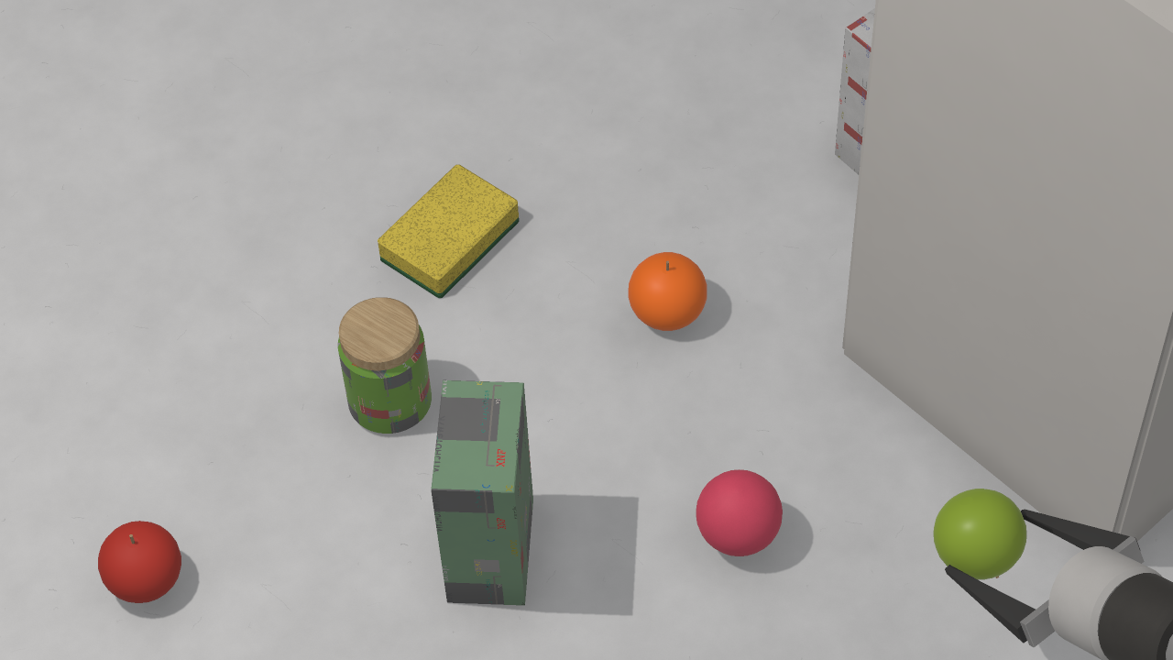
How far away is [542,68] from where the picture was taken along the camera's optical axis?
2284mm

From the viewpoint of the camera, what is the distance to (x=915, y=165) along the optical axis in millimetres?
1840

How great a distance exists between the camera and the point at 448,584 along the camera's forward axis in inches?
76.59

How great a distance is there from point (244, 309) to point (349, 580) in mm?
281

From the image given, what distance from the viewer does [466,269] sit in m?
2.15

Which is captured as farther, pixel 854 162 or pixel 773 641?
pixel 854 162

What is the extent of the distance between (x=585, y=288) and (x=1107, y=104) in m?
0.62

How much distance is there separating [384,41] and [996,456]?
0.69 m

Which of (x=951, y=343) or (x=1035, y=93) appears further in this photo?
(x=951, y=343)

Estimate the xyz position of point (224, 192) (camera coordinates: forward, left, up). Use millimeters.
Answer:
(2210, 313, 118)

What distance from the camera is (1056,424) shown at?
1905mm

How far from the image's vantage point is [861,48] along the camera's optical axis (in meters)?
2.08

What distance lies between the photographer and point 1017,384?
1.91 metres

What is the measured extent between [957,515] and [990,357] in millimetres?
160

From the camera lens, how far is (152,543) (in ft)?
6.37

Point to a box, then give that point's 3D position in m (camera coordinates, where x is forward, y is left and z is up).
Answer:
(483, 491), at (1.833, 0.074, -0.116)

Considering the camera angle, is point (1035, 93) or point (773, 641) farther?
point (773, 641)

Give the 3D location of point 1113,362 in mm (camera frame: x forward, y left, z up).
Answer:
(1795, -370, -23)

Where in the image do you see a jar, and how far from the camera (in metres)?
[384,365], 1.981 metres
